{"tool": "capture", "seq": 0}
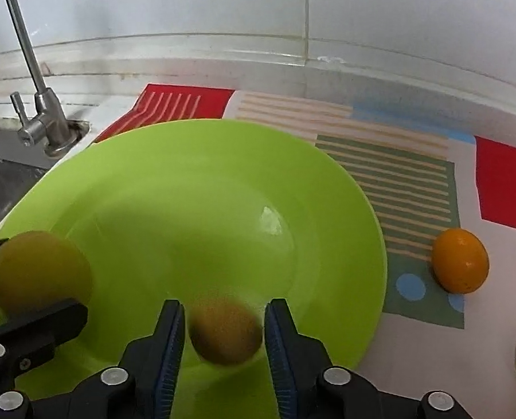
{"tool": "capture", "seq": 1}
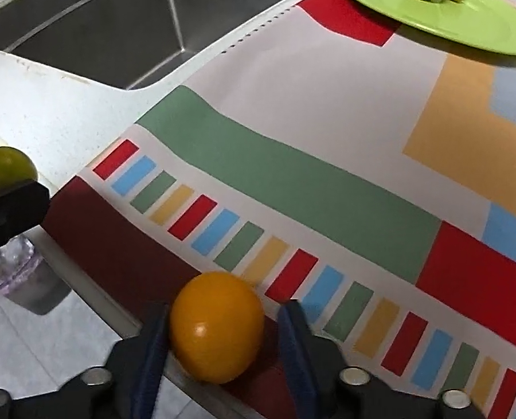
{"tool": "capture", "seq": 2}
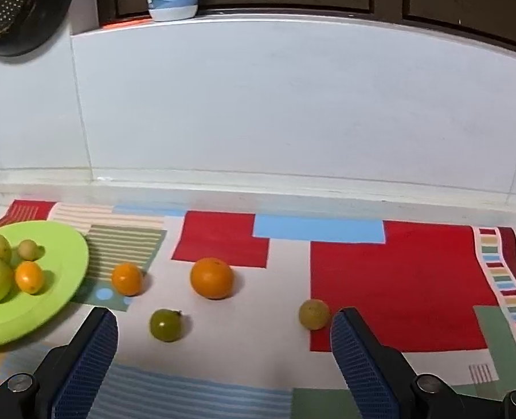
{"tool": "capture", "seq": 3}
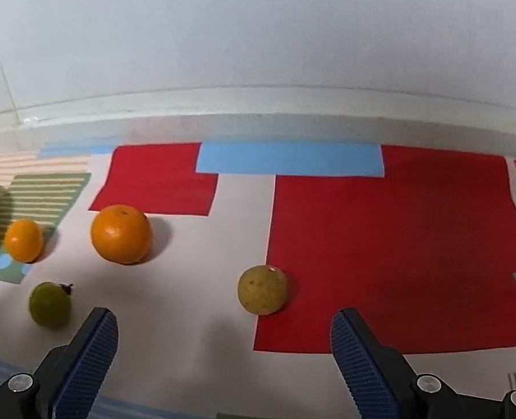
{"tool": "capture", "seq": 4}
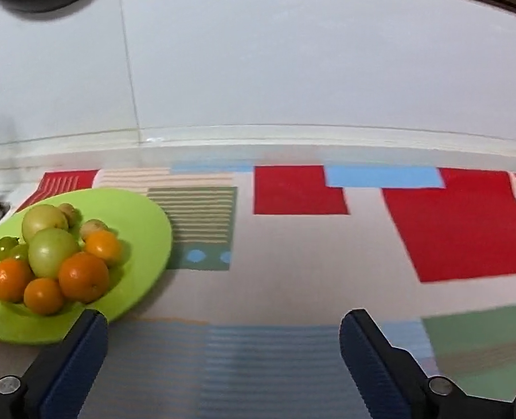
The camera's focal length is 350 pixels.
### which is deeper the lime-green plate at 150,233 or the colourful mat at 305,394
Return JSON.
{"result": "lime-green plate"}

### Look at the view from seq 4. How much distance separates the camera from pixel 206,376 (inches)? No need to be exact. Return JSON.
{"result_in": 9}

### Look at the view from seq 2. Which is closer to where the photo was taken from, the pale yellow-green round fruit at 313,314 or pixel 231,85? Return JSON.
{"result": "pale yellow-green round fruit at 313,314"}

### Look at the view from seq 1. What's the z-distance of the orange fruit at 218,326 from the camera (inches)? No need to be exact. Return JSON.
{"result_in": 4}

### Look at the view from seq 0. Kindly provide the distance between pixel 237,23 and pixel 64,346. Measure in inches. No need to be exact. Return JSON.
{"result_in": 11}

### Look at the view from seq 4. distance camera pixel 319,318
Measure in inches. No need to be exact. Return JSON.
{"result_in": 10}

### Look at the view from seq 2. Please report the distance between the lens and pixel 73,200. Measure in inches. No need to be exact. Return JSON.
{"result_in": 18}

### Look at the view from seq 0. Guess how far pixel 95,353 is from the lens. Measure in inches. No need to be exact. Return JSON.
{"result_in": 6}

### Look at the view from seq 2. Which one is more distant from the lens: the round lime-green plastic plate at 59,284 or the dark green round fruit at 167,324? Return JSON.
{"result": "round lime-green plastic plate"}

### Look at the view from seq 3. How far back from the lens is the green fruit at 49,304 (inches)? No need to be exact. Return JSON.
{"result_in": 7}

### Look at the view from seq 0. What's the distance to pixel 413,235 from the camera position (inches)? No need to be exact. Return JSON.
{"result_in": 8}

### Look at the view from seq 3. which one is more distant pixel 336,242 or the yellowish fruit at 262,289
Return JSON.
{"result": "pixel 336,242"}

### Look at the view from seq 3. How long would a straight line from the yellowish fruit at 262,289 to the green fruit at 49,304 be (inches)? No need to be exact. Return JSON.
{"result_in": 5}

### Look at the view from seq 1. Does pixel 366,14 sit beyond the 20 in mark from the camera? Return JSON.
{"result": false}

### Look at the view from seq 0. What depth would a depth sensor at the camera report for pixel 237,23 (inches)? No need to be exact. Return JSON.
{"result_in": 11}

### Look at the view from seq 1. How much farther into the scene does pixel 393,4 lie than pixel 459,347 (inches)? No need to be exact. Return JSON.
{"result_in": 7}

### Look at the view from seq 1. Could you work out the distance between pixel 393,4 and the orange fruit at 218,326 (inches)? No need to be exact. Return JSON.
{"result_in": 13}

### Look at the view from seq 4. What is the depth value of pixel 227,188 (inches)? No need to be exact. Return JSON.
{"result_in": 16}

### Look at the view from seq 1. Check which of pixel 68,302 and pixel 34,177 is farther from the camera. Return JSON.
{"result": "pixel 68,302"}

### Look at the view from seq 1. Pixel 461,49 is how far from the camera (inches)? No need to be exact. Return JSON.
{"result_in": 10}

